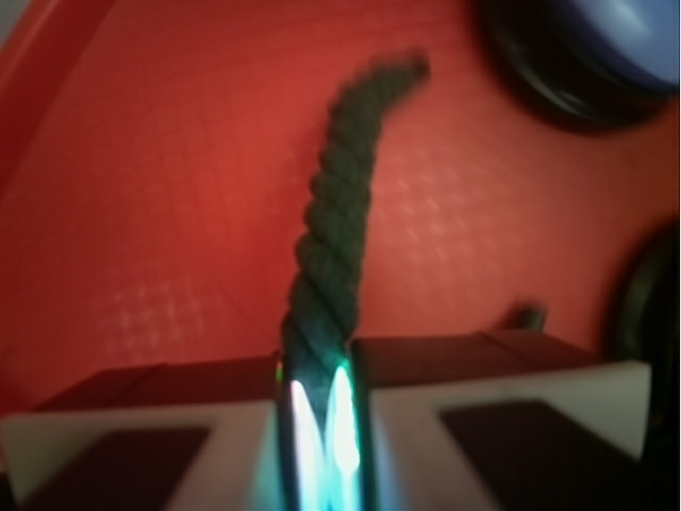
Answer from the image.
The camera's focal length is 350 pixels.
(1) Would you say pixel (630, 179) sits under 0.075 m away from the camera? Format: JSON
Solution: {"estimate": false}
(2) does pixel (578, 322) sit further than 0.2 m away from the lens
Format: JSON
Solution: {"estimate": false}
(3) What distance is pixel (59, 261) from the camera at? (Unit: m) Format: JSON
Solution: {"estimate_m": 0.112}
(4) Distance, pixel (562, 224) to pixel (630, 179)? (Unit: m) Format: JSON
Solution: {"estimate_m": 0.030}
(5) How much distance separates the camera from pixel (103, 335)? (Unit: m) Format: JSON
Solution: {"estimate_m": 0.114}
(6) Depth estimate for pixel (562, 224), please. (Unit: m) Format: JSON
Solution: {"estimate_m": 0.111}
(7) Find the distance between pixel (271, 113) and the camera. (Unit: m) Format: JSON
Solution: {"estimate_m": 0.108}
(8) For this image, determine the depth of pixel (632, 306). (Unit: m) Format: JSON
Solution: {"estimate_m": 0.104}
